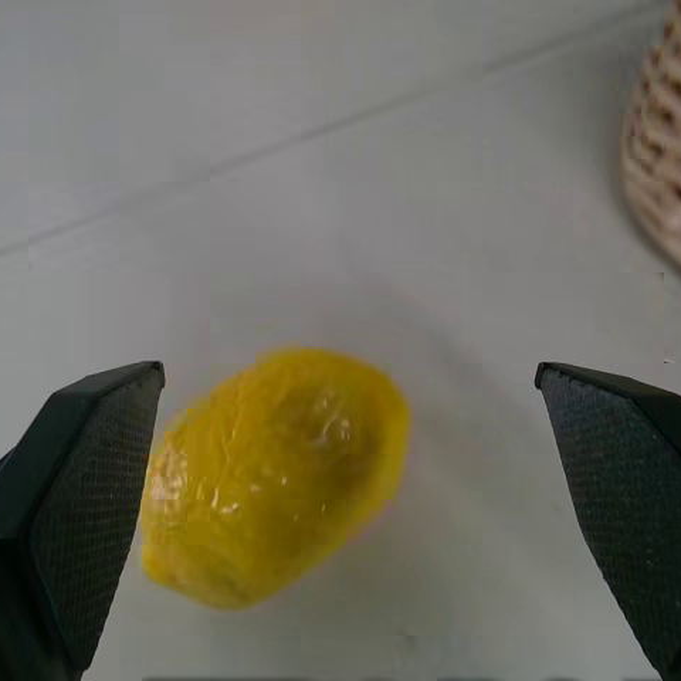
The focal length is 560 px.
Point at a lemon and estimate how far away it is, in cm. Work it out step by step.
Pixel: (274, 474)
Edges: (144, 568), (392, 382)
Size in pixels = √((392 - 144)² + (568 - 382)²) = 310 px
Real size ≈ 7.5 cm
Depth = focal length × real size / size in pixels = 560 × 7.5 / 310 = 13.5 cm
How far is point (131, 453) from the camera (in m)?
0.088
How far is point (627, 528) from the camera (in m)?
0.076
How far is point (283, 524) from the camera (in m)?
0.124
